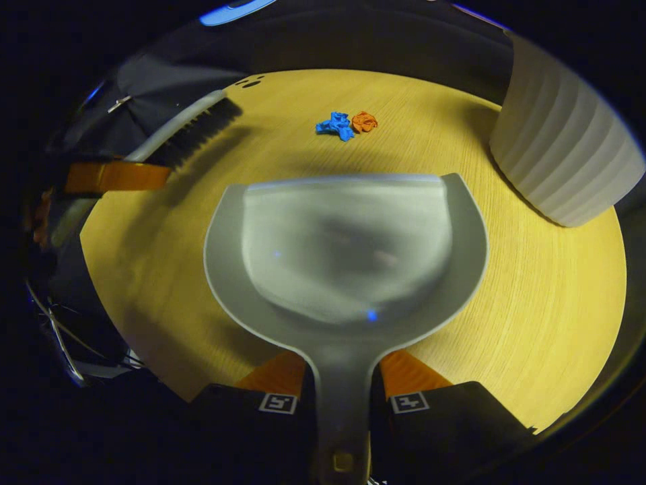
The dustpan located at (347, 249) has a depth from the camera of 16.7cm.
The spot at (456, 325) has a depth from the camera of 12.9cm.
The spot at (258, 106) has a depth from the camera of 30.8cm.
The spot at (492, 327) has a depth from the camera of 12.0cm.
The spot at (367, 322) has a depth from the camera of 14.1cm.
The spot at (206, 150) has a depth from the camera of 26.9cm.
